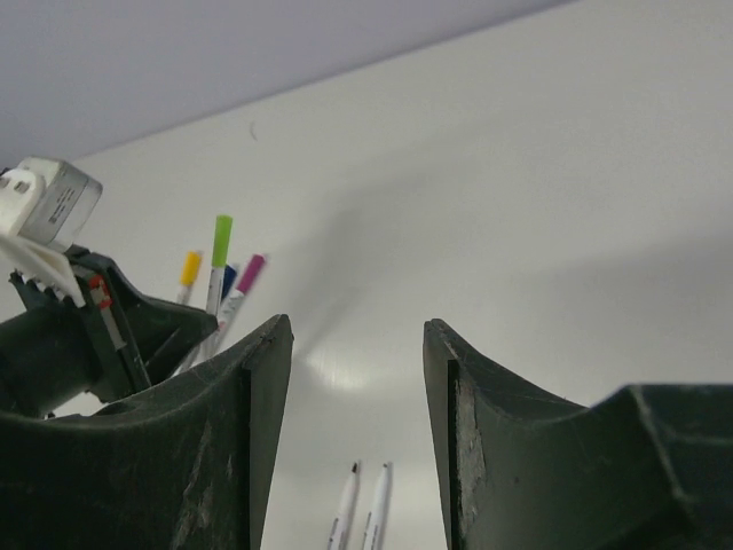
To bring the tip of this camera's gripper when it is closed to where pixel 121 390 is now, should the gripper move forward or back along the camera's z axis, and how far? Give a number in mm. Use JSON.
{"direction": "forward", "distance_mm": 117}

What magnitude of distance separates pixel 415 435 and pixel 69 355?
0.227 meters

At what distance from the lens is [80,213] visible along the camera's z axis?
22.5 cm

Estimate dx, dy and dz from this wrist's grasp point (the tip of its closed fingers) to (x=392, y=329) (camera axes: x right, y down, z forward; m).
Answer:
(0.017, 0.031, 0.227)

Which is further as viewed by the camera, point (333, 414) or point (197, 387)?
point (333, 414)

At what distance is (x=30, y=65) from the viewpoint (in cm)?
57.4

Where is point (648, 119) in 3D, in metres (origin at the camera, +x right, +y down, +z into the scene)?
(0.232, -0.129, 0.377)

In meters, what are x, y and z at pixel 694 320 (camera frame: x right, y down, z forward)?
(0.212, 0.032, 0.296)

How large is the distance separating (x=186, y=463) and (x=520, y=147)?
411 millimetres

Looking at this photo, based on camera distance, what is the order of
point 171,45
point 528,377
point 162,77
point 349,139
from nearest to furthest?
point 528,377, point 349,139, point 171,45, point 162,77

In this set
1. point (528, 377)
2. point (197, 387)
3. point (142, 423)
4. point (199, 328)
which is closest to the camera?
point (142, 423)

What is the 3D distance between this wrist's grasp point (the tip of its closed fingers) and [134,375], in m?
0.191

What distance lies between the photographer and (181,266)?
511 mm

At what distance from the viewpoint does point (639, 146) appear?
1.211 ft

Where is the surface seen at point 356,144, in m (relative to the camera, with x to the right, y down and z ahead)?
(-0.020, -0.140, 0.496)

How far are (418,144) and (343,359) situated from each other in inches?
9.08

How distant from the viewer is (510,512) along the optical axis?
6.4 cm

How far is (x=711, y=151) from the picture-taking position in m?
0.344

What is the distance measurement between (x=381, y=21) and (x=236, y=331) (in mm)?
380

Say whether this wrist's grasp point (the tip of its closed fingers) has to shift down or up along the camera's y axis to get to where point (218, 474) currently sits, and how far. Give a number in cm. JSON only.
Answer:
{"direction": "down", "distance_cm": 1.8}

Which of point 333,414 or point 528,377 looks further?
point 333,414

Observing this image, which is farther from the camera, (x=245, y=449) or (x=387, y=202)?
(x=387, y=202)

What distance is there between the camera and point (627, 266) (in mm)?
328

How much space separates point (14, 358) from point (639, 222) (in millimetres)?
409

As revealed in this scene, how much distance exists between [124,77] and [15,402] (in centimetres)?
50.6

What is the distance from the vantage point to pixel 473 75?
48.0cm

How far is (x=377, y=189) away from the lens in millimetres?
455
